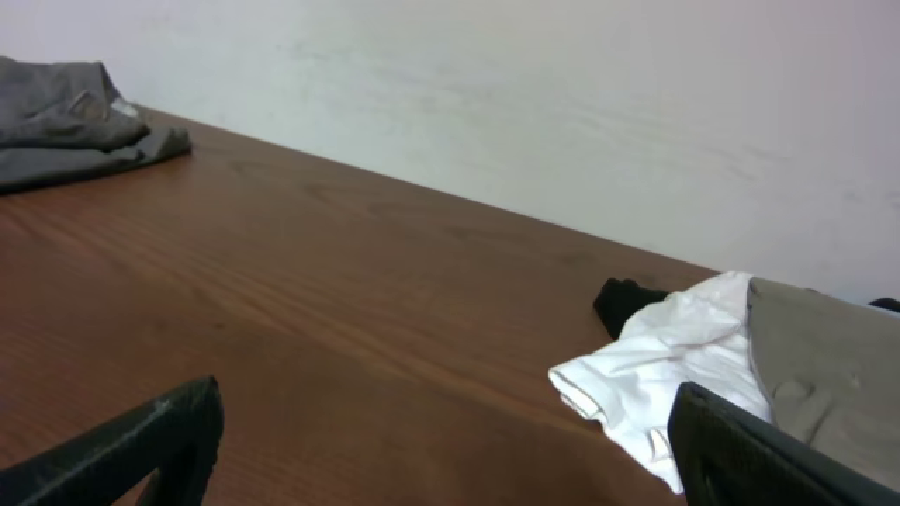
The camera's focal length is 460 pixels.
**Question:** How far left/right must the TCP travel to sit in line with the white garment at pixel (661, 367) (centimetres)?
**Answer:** My estimate is 16.3 centimetres right.

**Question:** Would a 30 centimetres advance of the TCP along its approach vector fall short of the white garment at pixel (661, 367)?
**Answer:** No

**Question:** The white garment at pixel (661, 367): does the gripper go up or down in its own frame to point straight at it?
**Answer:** It's down in the gripper's frame.

